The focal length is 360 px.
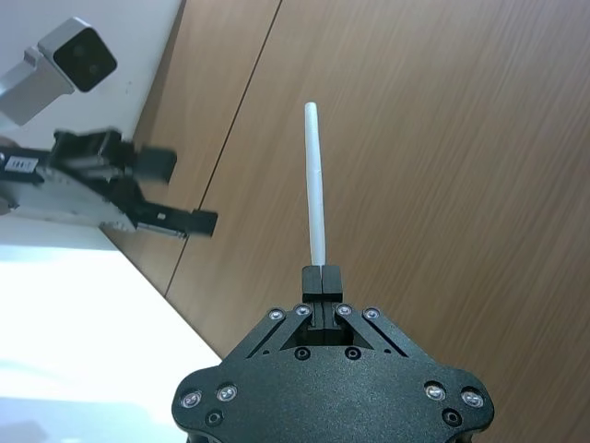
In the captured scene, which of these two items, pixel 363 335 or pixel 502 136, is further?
pixel 502 136

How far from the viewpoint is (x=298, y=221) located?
68.9 cm

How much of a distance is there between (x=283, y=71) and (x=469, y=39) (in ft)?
1.260

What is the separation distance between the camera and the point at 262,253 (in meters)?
0.742

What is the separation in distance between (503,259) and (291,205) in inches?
14.83

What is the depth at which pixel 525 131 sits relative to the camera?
0.463 m

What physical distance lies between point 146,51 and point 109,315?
2.867 feet

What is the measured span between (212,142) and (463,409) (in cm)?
90.1

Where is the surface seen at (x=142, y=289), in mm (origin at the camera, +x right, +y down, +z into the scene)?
(-389, 171, 909)

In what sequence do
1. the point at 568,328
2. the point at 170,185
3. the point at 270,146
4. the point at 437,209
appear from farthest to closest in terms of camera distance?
the point at 170,185, the point at 270,146, the point at 437,209, the point at 568,328

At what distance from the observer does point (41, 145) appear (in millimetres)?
1071

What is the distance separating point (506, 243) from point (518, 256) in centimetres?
2.1

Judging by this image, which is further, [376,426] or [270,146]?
[270,146]

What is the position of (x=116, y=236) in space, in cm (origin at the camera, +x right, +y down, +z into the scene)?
(-60.7, 5.2, 121.4)

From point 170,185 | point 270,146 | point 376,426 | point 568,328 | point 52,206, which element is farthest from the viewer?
point 170,185

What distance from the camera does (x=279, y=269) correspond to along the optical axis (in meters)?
0.702

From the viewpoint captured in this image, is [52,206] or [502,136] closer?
[52,206]

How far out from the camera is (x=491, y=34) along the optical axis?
1.657 feet

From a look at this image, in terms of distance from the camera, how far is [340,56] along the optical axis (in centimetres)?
67.8

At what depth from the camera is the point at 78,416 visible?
0.427m

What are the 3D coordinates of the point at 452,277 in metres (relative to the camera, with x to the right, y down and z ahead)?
(0.214, 0.077, 0.497)

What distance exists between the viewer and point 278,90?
779 millimetres

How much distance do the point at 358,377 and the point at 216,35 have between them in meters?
1.069
